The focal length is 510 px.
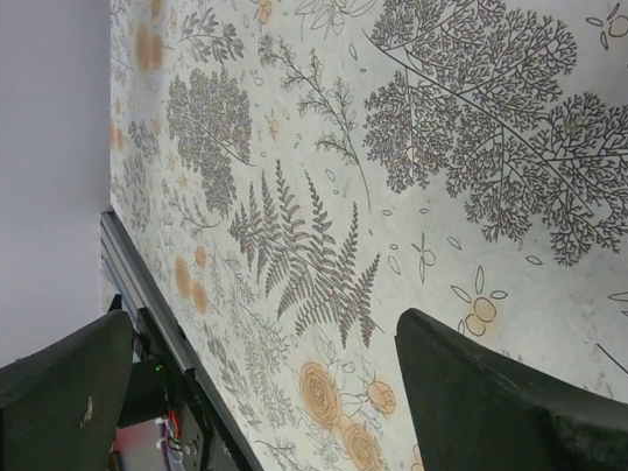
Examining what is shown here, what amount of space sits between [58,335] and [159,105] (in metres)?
0.50

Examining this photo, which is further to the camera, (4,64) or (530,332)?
(4,64)

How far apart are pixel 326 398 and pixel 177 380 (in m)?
0.25

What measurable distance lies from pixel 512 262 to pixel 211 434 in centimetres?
35.4

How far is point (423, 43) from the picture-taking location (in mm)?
203

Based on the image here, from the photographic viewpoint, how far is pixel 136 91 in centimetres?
50.3

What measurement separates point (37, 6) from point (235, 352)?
45.4cm

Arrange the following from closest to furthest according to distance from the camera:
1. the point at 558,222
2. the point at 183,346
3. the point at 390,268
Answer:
the point at 558,222
the point at 390,268
the point at 183,346

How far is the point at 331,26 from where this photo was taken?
245mm

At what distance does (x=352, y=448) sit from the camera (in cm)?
27.3

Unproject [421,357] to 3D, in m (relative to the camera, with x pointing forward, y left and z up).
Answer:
(0.129, -0.027, -0.031)

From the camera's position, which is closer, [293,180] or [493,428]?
[493,428]

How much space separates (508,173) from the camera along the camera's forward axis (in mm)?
179

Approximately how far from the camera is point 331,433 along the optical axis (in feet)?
0.95

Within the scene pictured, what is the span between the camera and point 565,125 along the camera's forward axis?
0.16 meters

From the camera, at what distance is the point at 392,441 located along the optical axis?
0.25 m

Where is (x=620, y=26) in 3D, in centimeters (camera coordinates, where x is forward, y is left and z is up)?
(14.8, -8.3, 5.7)

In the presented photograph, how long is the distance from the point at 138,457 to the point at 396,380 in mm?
623

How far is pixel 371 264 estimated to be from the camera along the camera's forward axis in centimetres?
24.3

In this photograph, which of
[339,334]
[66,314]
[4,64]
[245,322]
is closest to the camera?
[339,334]

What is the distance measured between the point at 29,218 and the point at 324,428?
1.821 ft

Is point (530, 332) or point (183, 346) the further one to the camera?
point (183, 346)

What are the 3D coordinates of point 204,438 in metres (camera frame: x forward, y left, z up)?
(0.448, 0.101, -0.187)
